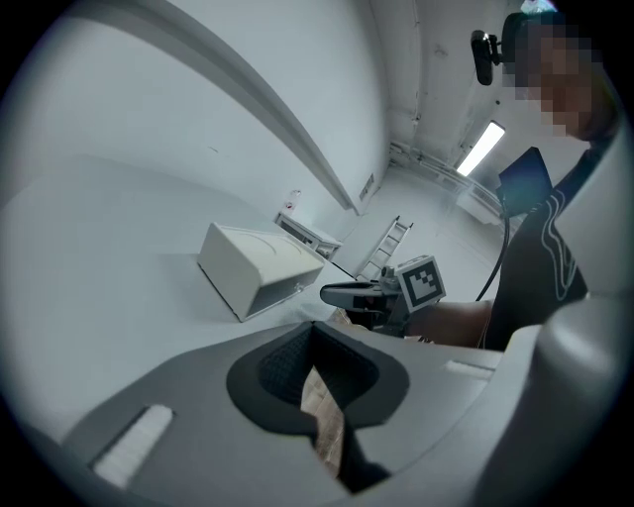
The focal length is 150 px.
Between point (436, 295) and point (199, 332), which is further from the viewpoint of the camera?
point (436, 295)

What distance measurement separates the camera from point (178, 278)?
0.571 feet

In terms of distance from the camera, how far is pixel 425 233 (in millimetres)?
2832

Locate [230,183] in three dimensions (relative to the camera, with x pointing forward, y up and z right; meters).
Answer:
(0.934, 0.498, -0.628)

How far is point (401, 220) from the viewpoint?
3.045 meters

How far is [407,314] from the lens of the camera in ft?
0.646

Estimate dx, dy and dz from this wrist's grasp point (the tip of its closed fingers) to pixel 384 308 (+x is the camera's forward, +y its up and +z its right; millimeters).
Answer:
(100, -33, 95)

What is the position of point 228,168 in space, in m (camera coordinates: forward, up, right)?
(0.854, 0.573, -0.608)

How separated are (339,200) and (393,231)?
60.36 inches

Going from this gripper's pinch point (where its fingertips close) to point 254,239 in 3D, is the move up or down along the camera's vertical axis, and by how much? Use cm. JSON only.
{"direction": "up", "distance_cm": 7.9}

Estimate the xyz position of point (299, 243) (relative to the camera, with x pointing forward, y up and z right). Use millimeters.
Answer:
(406, 26, -49)

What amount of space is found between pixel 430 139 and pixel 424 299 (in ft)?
10.533

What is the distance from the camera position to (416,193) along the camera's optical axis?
2903mm

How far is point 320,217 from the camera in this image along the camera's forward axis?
7.609 ft

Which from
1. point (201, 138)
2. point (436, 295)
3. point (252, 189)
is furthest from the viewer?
point (252, 189)

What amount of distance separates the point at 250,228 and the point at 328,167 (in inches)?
55.49

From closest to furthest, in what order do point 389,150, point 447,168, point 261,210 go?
point 261,210 < point 447,168 < point 389,150

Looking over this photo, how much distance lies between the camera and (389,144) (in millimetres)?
2383

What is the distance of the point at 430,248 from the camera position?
2787mm

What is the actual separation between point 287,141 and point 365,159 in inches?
56.15

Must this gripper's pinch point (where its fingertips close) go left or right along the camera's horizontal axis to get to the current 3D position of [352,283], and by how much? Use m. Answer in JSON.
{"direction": "right", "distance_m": 0.059}

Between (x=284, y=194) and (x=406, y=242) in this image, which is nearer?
(x=284, y=194)

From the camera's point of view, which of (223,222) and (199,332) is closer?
(199,332)

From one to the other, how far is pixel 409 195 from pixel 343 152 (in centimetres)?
232.7

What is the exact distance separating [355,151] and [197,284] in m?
2.103

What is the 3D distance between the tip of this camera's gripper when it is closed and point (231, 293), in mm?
144

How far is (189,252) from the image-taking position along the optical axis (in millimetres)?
232
